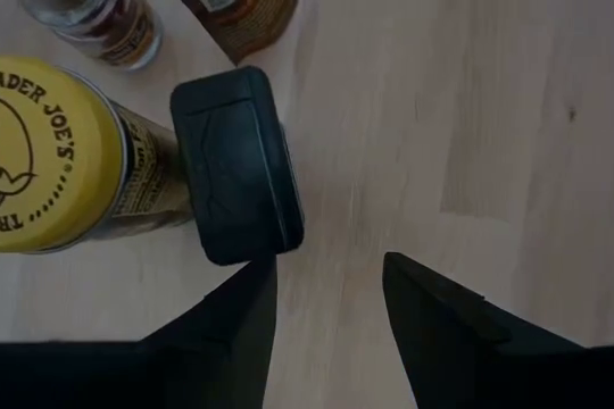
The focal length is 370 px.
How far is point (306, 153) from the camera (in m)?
0.20
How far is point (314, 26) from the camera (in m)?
0.20
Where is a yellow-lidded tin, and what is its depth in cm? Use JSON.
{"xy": [14, 148], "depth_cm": 8.6}
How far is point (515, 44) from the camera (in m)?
0.19
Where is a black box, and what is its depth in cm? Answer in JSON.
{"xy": [235, 165], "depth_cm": 11.2}
